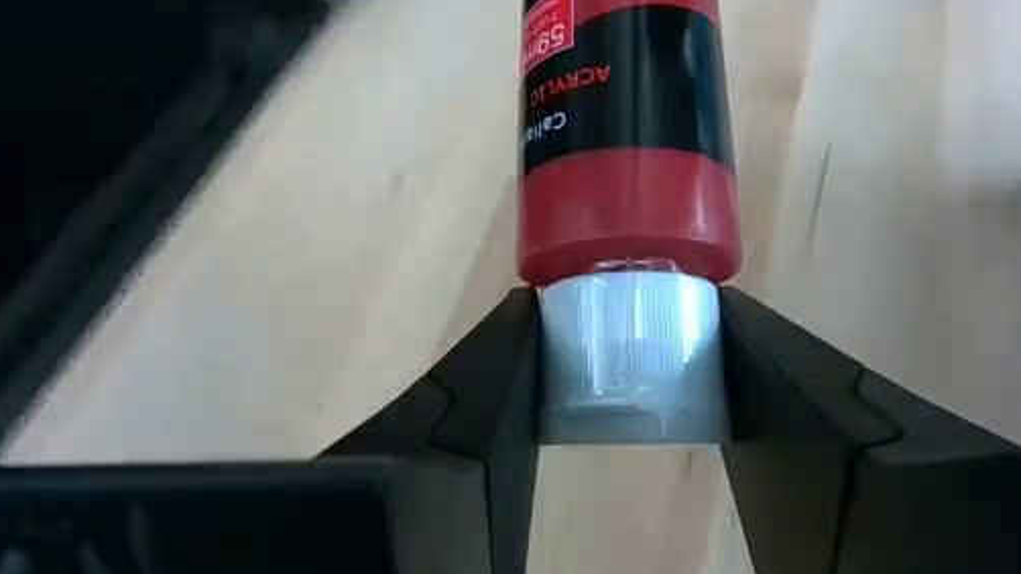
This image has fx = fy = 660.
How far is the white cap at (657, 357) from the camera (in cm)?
8.8
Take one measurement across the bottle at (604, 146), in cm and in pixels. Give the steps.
Physical size ≈ 3.1 cm
Edge pixels: (521, 146), (731, 146)
Size in pixels = 731 − 521 = 210 px
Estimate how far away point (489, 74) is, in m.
0.19
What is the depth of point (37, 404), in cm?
13.6
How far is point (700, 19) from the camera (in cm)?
10.1
